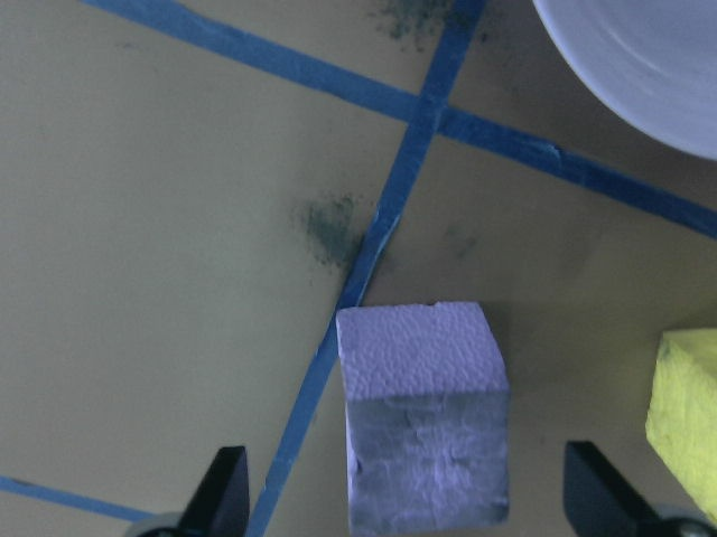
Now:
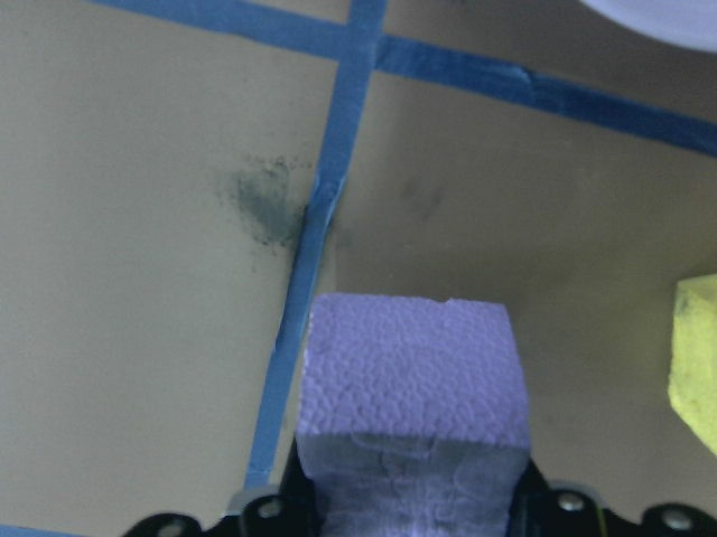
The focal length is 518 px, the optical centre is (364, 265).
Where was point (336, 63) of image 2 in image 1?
[406, 124]
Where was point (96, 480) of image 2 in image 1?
[137, 453]
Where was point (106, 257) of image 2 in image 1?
[187, 259]
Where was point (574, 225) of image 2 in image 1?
[582, 276]
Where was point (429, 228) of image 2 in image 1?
[462, 265]
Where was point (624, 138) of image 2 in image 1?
[631, 209]
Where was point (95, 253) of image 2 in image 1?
[178, 255]
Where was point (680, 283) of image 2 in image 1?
[664, 334]
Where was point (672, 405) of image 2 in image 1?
[648, 438]
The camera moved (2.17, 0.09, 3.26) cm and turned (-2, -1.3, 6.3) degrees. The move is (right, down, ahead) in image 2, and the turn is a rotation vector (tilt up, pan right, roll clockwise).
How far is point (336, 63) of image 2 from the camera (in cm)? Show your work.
Match in image 1: (406, 124)
Lens distortion: small
Corrected for the turn = (406, 124) rotated by (2, 1.3, -6.3) degrees = (401, 100)
Shift in x = 401 - 336 = 65 px
Pixels from centre = 401 - 364 = 37 px
Depth = (focal length * move right - pixels from centre * move ahead) / shift = (518 * 2.17 - 37 * 3.26) / 65 = (1124.06 - 120.62) / 65 = 1003.44 / 65 = 15.4 cm
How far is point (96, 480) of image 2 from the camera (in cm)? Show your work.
Match in image 1: (137, 453)
Lens distortion: small
Corrected for the turn = (137, 453) rotated by (2, 1.3, -6.3) degrees = (174, 454)
Shift in x = 174 - 96 = 78 px
Pixels from centre = 174 - 364 = -190 px
Depth = (focal length * move right - pixels from centre * move ahead) / shift = (518 * 2.17 - (-190) * 3.26) / 78 = (1124.06 - (-619.4)) / 78 = 1743.46 / 78 = 22.4 cm
